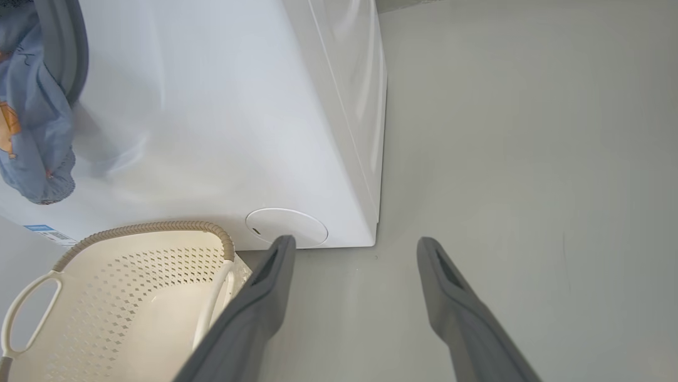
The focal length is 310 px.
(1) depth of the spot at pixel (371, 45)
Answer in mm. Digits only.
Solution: 451
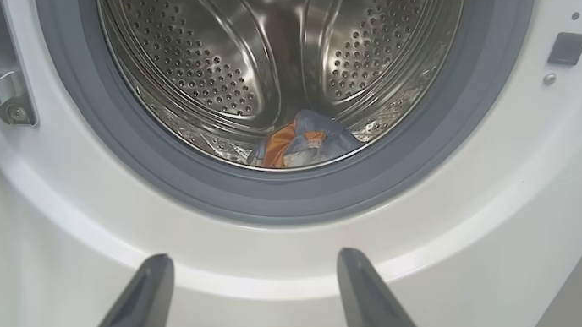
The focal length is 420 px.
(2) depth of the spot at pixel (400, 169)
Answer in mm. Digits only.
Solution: 348
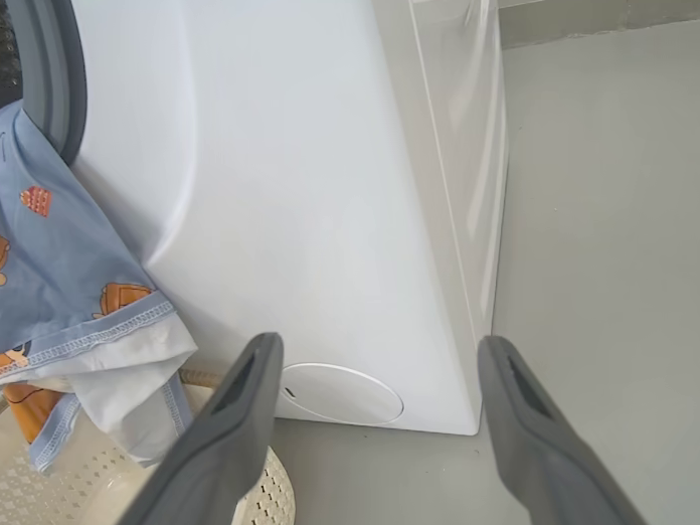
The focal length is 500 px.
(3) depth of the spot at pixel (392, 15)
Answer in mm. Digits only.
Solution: 180
